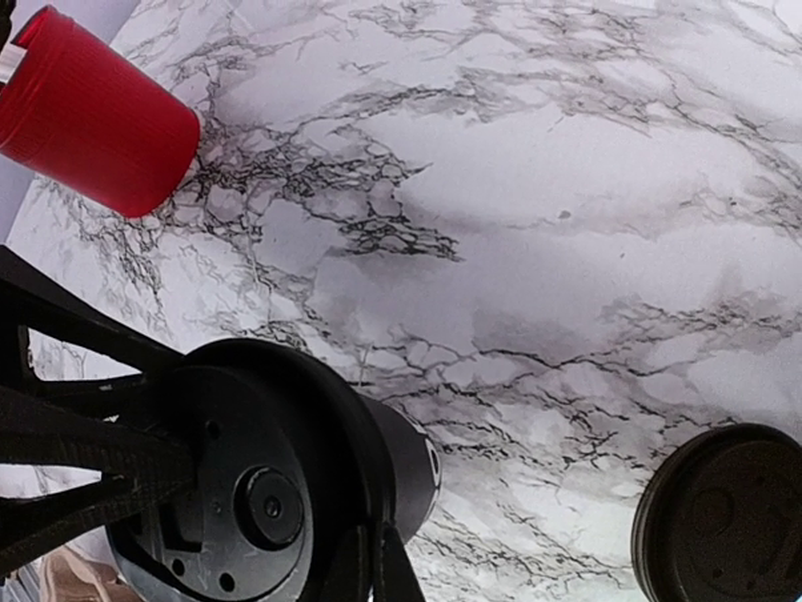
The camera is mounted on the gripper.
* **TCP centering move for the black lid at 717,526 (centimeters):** 12.8 right and 3.5 down
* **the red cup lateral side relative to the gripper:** left
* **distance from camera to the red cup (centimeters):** 23.4
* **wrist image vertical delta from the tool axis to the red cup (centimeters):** 9.8 up
